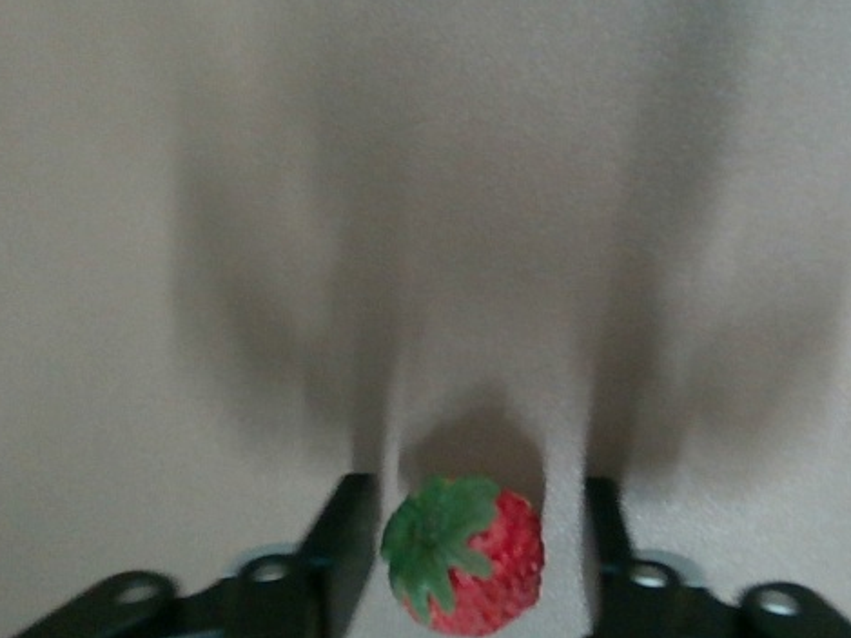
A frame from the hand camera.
How far from the camera would you say the strawberry @ (463,550) is?

13.1 centimeters

Measure the width of the strawberry @ (463,550) from the image.

3.1 centimeters

